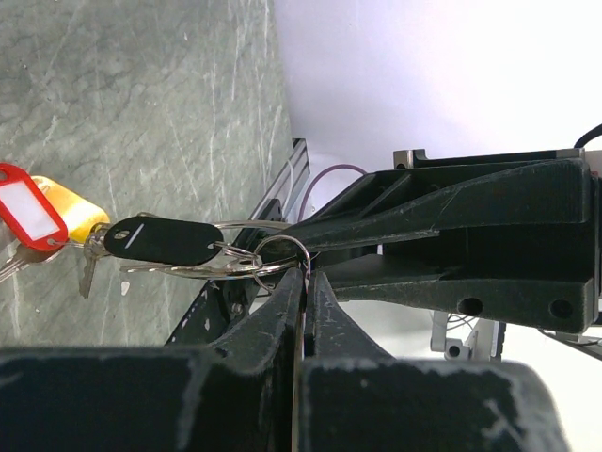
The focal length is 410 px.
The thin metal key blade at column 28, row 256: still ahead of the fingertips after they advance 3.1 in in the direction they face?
no
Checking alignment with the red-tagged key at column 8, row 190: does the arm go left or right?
left
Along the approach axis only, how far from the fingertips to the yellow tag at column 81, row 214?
5.6 cm
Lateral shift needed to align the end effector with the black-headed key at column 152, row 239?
6.6 cm to the left
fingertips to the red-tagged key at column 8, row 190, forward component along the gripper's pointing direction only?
5.0 cm
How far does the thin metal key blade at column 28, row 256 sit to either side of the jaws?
15.2 cm to the left
